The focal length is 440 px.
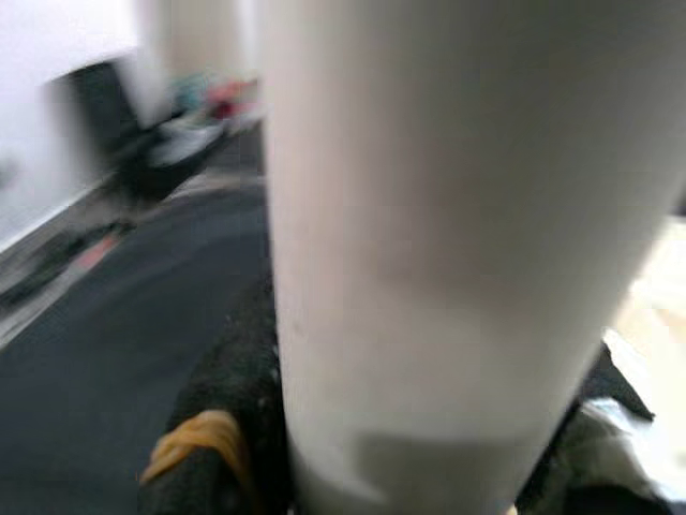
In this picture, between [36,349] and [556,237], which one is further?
[36,349]

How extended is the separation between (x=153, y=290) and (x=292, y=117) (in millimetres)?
293

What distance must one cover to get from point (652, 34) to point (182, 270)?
32.6 centimetres

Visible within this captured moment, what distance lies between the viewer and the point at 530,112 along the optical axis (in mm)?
47

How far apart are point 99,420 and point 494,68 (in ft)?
0.830

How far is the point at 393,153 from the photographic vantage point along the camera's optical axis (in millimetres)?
49

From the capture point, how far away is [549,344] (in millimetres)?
57

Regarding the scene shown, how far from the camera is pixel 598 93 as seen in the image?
0.154 ft

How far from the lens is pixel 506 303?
2.09 inches

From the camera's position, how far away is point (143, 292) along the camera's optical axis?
0.309 metres

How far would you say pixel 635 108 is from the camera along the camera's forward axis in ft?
0.157

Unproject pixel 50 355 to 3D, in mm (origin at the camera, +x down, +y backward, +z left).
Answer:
(61, -258, 174)

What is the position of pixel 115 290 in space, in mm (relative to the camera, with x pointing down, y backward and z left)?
(26, -310, 163)

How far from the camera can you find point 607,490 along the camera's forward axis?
6.4cm

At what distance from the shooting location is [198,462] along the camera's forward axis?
2.44 inches

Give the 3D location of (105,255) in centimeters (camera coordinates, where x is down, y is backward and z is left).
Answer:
(0.2, -34.4, 18.8)

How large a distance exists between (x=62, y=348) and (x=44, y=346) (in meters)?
0.012

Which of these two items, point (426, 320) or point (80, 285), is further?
point (80, 285)

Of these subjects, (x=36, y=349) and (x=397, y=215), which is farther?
(x=36, y=349)
